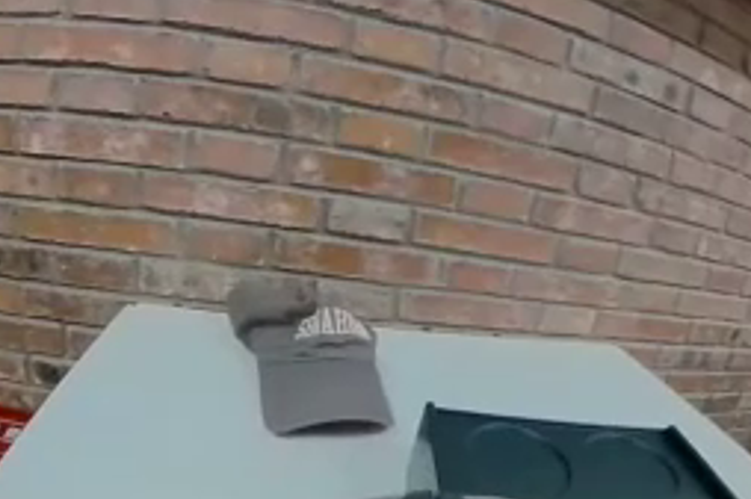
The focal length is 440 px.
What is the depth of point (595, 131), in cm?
64.1
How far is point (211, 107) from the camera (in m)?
0.504
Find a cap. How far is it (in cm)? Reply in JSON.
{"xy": [314, 349], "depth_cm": 42.4}
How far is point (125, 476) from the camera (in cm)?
29.6
